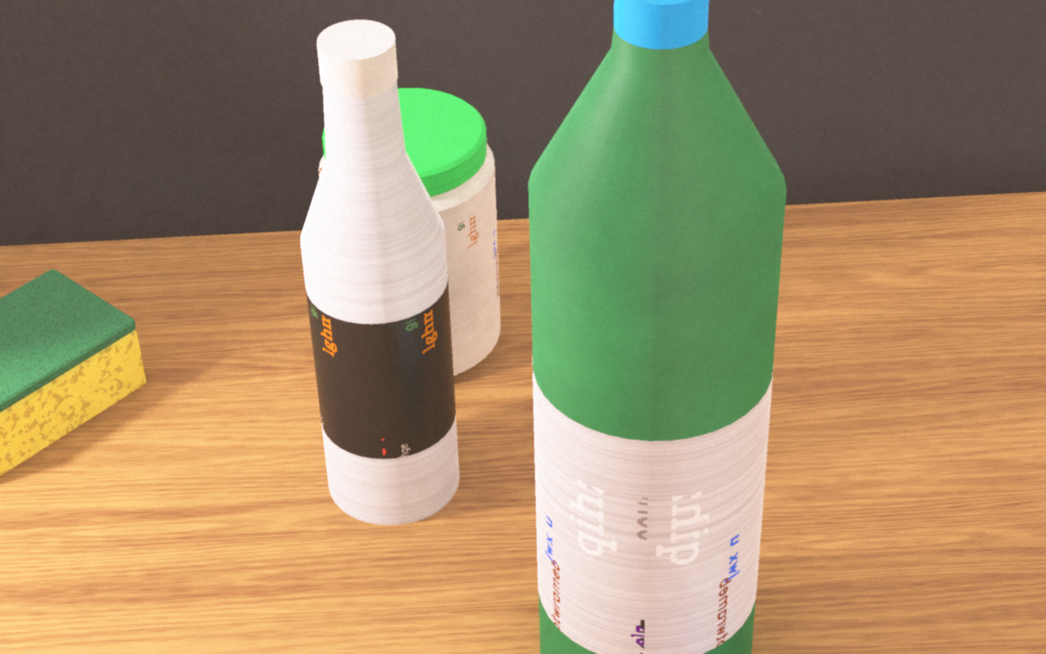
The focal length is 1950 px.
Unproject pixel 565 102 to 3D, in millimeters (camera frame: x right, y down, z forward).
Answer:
(24, -123, 1071)

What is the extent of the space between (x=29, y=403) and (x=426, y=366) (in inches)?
7.85

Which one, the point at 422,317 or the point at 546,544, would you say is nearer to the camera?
the point at 546,544

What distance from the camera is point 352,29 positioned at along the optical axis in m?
0.76

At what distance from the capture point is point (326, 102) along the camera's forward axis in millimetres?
760

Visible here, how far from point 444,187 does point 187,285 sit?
19.7 cm

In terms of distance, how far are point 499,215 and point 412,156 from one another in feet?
0.78

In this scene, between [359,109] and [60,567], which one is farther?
[60,567]

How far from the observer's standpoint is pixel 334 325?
0.81 metres

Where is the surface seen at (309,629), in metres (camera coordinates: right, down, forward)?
(-0.090, 0.127, 0.824)

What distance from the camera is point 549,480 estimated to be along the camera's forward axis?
723mm

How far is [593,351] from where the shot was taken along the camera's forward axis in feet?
2.18

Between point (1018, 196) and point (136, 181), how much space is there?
48.5cm

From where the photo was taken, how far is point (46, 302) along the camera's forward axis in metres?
0.94

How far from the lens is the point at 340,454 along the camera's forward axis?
855 millimetres

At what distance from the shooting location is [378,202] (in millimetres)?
776

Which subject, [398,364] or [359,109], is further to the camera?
[398,364]

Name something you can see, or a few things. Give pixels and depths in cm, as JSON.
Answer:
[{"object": "bottle", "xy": [653, 348], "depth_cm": 65.5}]
